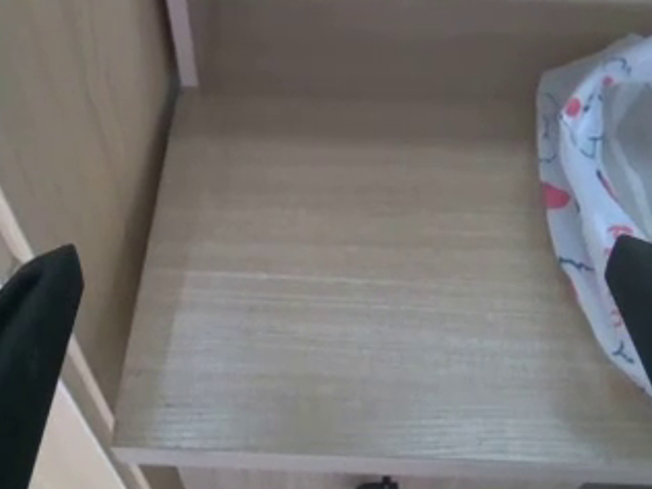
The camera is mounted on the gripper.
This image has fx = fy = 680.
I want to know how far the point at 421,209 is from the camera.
20 inches
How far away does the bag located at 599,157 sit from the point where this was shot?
21 inches
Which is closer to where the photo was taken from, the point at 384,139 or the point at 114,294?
The point at 114,294
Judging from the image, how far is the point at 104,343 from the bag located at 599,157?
15 inches
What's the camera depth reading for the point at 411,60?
25 inches
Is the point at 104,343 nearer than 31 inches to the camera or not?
Yep
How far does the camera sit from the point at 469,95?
24 inches
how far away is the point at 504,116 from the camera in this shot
23 inches
